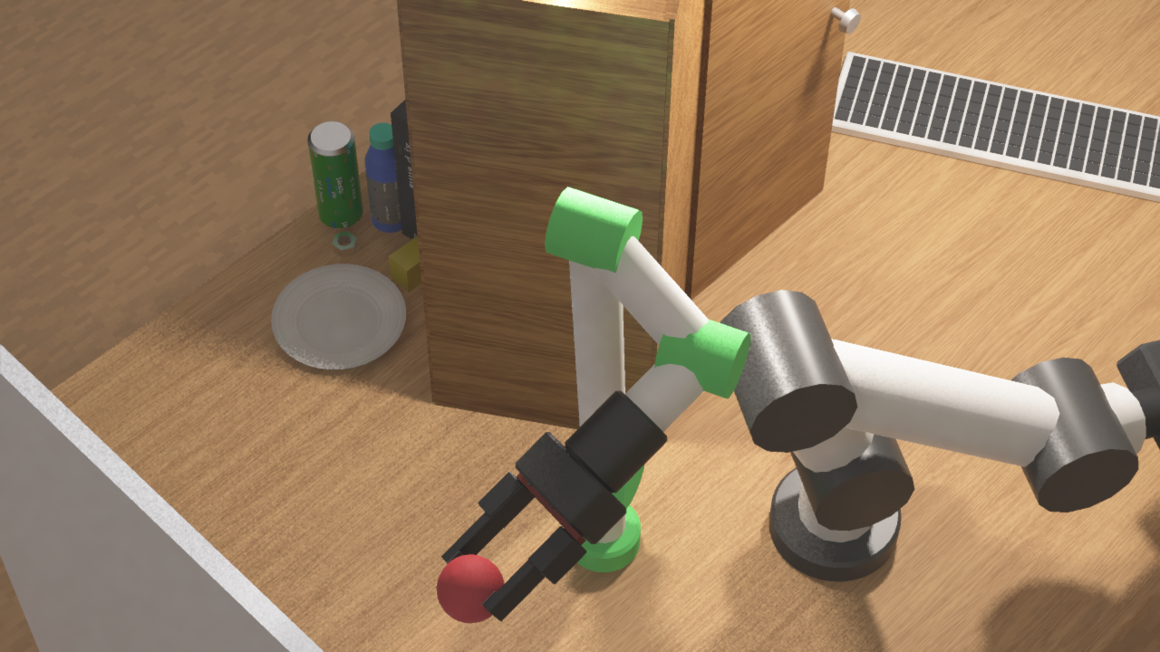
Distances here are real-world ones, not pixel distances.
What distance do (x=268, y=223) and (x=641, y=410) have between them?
207.8cm

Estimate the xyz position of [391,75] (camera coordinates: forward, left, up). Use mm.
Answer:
(3912, 354, 470)

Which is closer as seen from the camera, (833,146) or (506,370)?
(506,370)

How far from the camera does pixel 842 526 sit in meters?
2.082

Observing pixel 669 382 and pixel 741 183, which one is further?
pixel 741 183

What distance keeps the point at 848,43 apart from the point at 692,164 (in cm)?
53.1

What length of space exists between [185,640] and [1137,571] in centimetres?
97.1

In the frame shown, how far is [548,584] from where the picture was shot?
215.0cm

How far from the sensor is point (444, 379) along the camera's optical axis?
7.377 feet

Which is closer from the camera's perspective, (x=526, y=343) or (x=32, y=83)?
(x=526, y=343)

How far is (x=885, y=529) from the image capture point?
2.152m

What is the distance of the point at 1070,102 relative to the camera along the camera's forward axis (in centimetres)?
255.2

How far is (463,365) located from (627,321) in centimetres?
21.4

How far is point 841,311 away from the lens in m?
2.373

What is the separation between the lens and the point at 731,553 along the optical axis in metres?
2.174

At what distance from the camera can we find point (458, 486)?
2224 mm

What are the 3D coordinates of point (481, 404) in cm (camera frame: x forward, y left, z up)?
(227.0, 10.7, -8.5)
